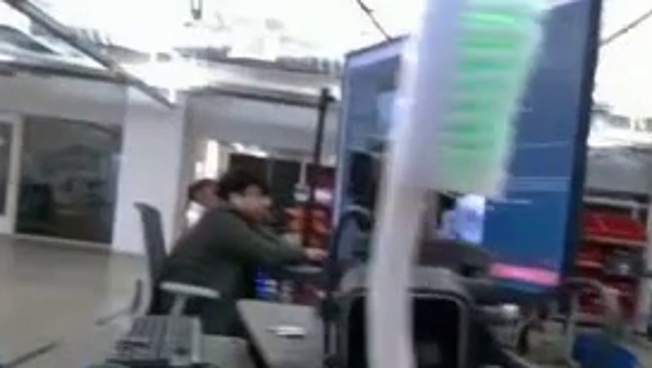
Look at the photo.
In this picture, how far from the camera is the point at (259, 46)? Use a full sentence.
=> In camera coordinates, the point at (259, 46) has a depth of 5.05 m.
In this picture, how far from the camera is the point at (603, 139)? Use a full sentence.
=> In camera coordinates, the point at (603, 139) has a depth of 5.08 m.
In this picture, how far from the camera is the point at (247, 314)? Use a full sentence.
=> In camera coordinates, the point at (247, 314) has a depth of 1.43 m.
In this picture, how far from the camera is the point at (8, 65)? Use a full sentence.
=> In camera coordinates, the point at (8, 65) has a depth of 5.08 m.
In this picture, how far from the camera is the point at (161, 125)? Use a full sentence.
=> In camera coordinates, the point at (161, 125) has a depth of 5.11 m.
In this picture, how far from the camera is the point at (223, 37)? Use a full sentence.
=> In camera coordinates, the point at (223, 37) has a depth of 5.05 m.
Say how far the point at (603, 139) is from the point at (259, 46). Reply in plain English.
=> Straight-line distance, the point at (603, 139) to the point at (259, 46): 2.32 m.
